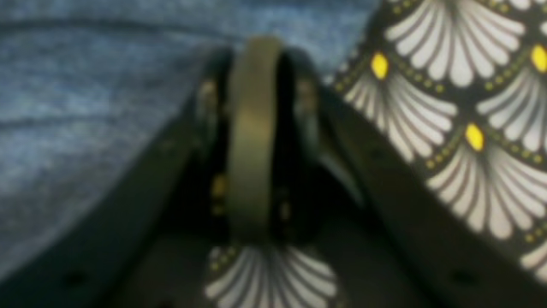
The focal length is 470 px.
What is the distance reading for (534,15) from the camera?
110 mm

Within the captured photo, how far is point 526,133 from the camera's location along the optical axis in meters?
0.11

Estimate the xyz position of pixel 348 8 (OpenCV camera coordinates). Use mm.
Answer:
(18, -36, 112)

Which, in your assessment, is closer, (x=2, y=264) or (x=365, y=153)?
(x=365, y=153)

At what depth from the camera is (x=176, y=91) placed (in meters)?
0.11

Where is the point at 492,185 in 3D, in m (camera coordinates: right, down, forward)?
(0.052, 0.007, 0.111)

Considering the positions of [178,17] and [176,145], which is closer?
[176,145]

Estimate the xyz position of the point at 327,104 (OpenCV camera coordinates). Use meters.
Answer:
(0.011, -0.010, 0.093)

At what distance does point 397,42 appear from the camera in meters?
0.11

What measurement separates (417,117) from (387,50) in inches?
0.70

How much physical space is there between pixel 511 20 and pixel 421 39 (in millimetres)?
22

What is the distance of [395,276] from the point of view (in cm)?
6.7

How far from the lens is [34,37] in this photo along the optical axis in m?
0.11

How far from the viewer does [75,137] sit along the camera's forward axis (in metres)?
0.11

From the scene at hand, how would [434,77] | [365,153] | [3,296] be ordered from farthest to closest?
[434,77], [365,153], [3,296]

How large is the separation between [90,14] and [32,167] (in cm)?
4.0

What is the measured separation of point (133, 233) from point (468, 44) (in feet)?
0.29

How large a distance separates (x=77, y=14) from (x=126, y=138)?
1.28 inches

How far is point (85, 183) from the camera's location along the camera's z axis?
0.11m

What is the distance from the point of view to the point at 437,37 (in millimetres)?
110

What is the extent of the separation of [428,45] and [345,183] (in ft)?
0.17

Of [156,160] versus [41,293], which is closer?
[41,293]

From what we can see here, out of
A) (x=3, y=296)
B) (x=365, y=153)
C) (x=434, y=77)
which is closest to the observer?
(x=3, y=296)
